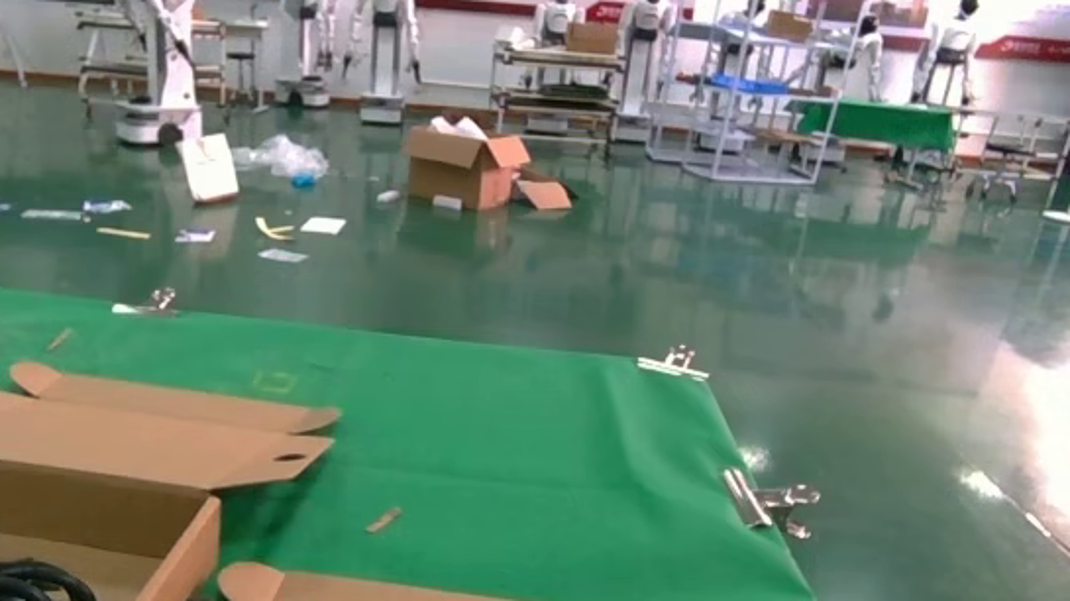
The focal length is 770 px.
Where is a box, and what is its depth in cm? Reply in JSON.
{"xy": [456, 167], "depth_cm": 446.2}
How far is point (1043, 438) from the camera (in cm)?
239.6
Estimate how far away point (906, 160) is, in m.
6.088
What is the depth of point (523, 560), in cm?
53.0
